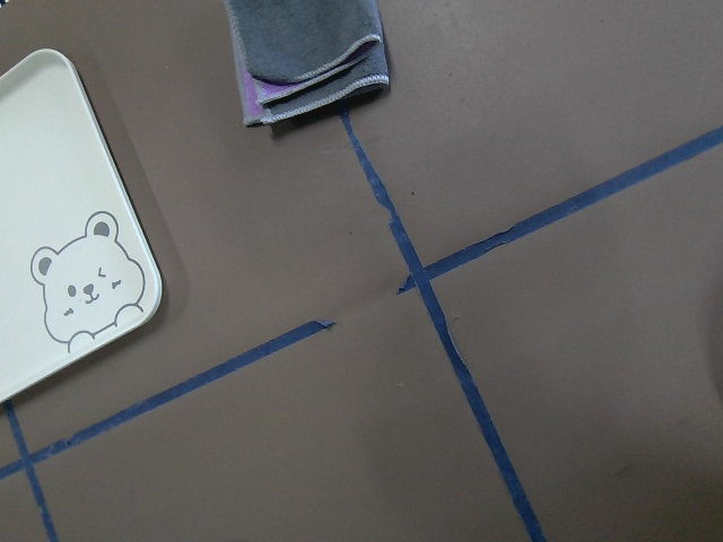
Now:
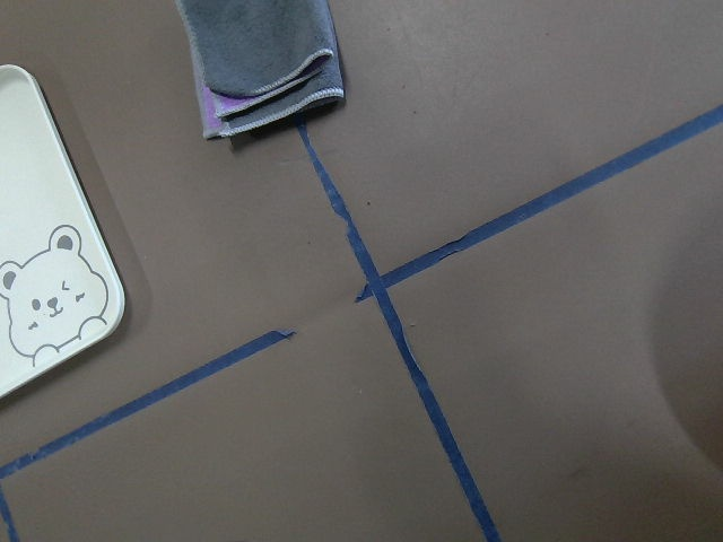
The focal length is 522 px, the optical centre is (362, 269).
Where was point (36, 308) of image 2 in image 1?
[72, 295]
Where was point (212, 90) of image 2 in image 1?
[254, 76]
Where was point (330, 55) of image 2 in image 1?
[377, 41]
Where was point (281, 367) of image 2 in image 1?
[321, 358]
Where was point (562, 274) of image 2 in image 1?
[613, 268]
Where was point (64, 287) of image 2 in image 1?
[101, 274]
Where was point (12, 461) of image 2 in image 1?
[47, 446]
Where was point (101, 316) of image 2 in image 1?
[137, 304]
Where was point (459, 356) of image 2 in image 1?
[504, 350]
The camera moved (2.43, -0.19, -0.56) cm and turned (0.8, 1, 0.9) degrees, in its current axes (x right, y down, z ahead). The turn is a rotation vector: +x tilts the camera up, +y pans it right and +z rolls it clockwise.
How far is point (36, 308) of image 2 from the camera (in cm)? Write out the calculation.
Match in image 1: (72, 295)
Lens distortion: small
Corrected for the turn = (72, 295) rotated by (-0.8, -1, -0.9) degrees = (60, 307)
Shift in x = 60 - 36 = 24 px
Pixels from centre = 60 - 362 = -302 px
Depth = (focal length * move right - pixels from centre * move ahead) / shift = (522 * 2.43 - (-302) * (-0.56)) / 24 = (1268.46 - 169.12) / 24 = 1099.34 / 24 = 45.8 cm
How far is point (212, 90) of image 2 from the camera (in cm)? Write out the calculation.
Match in image 1: (254, 76)
Lens distortion: small
Corrected for the turn = (254, 76) rotated by (-0.8, -1, -0.9) degrees = (242, 85)
Shift in x = 242 - 212 = 30 px
Pixels from centre = 242 - 362 = -120 px
Depth = (focal length * move right - pixels from centre * move ahead) / shift = (522 * 2.43 - (-120) * (-0.56)) / 30 = (1268.46 - 67.2) / 30 = 1201.26 / 30 = 40.0 cm
